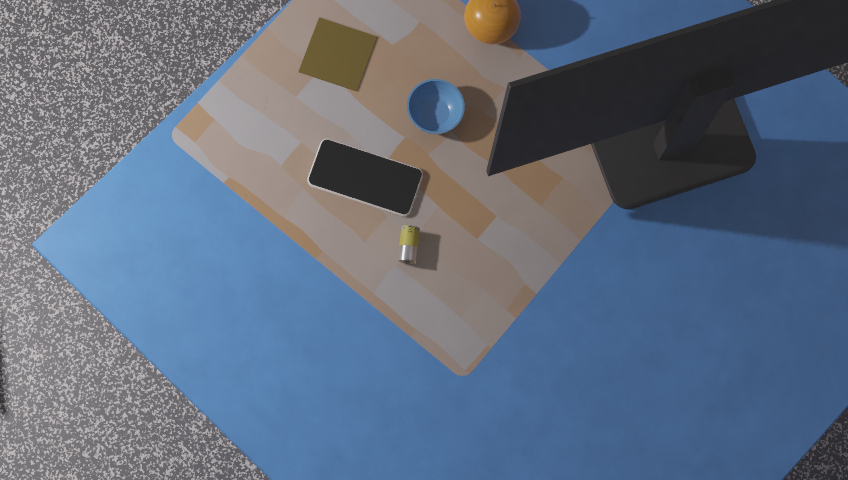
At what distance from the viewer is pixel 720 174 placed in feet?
7.700

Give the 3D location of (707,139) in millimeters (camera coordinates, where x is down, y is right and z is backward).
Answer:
(-144, 407, -2359)

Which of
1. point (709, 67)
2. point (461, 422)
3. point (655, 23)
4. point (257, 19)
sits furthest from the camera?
point (257, 19)

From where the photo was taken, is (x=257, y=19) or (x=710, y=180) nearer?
(x=710, y=180)

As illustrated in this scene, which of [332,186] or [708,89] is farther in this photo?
[332,186]

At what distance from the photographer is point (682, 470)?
2.251m

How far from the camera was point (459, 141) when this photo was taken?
235.6 centimetres

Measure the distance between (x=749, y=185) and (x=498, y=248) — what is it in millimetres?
374

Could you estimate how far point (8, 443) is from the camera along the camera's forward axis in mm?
2922

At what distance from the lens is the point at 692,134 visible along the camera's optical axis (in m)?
2.270

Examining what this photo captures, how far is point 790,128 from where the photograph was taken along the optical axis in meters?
2.379

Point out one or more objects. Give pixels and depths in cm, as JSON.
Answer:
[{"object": "battery", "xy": [408, 244], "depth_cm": 228.9}, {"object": "tile", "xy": [337, 54], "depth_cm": 238.0}]

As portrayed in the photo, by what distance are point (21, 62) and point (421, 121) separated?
3.520 ft

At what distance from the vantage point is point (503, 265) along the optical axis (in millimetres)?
2313

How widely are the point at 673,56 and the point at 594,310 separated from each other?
458 mm

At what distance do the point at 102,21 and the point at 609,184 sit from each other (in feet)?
4.016

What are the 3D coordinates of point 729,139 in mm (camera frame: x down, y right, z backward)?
(-144, 438, -2361)

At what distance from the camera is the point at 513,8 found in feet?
7.676
